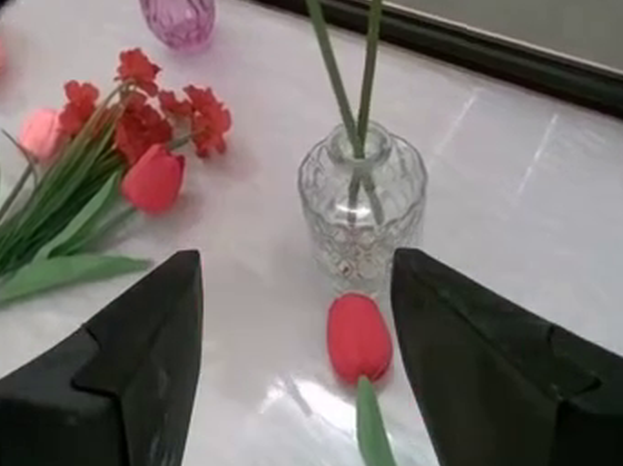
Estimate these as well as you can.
**Is the red tulip near (358, 338) less than 9 cm away from the gripper tips or not? Write 1 for yes and 0 for no.**
0

